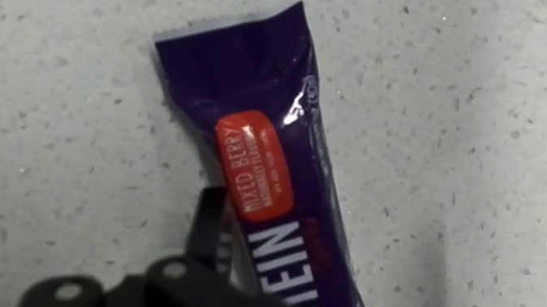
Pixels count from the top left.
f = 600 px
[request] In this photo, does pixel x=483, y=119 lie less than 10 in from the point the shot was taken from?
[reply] yep
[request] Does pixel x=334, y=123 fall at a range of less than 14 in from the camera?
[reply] yep
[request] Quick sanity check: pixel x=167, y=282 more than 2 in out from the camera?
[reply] yep
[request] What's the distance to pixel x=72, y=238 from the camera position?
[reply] about 8 in
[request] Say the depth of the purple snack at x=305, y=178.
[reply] about 8 in
